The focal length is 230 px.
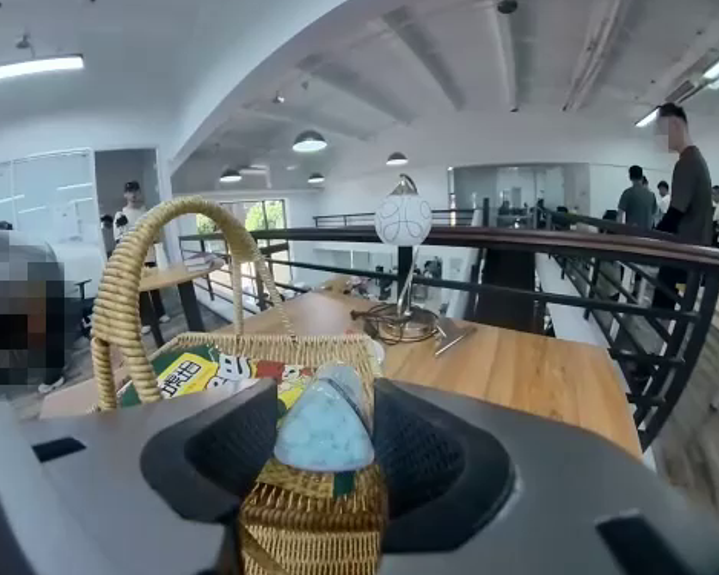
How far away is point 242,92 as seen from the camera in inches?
51.96

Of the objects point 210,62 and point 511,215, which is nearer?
point 210,62

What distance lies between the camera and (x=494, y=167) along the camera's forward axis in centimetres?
566.2

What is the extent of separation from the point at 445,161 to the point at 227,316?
649.2 centimetres

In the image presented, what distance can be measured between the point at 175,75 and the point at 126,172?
157.4 cm

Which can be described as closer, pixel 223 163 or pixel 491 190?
pixel 223 163

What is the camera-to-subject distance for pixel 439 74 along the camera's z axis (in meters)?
3.410

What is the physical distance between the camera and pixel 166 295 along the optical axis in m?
2.726

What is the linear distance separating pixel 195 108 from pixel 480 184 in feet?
22.515

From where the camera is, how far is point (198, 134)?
6.013 feet

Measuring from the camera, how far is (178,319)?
7.679 ft

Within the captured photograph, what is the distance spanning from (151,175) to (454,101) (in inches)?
252.91

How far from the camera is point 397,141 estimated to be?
6.065 m

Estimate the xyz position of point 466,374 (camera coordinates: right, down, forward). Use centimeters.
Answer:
(22.6, 18.2, 46.5)

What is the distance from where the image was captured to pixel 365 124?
17.762 ft

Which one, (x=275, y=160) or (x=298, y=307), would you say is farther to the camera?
(x=275, y=160)

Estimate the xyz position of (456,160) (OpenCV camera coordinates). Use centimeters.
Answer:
(273.0, -338.7, 570.5)

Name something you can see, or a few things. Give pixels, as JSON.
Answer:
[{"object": "hoop handle", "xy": [120, 281]}, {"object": "small pale-blue packet", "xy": [325, 431]}]
